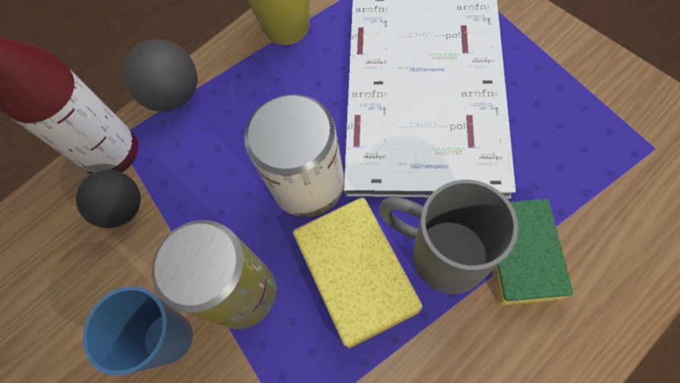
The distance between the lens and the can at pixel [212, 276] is 32 centimetres.
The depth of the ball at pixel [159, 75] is 46 centimetres.
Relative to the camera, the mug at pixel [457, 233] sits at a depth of 44 centimetres.
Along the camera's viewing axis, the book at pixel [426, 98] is 48 centimetres out.
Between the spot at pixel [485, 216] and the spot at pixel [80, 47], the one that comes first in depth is the spot at pixel [485, 216].
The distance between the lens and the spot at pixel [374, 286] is 40 centimetres.
